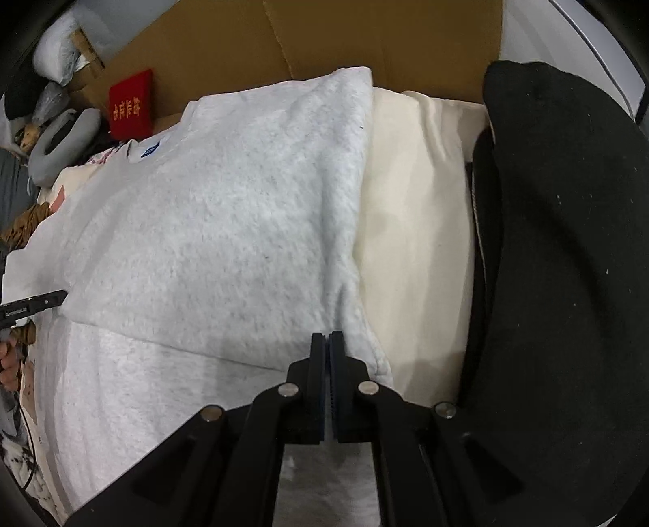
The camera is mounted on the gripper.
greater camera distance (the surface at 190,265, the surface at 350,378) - The surface at 190,265
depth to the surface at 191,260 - 15.7cm
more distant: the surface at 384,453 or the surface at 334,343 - The surface at 334,343
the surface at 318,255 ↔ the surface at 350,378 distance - 7.4cm
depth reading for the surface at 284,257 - 14.3cm
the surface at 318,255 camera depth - 13.9cm
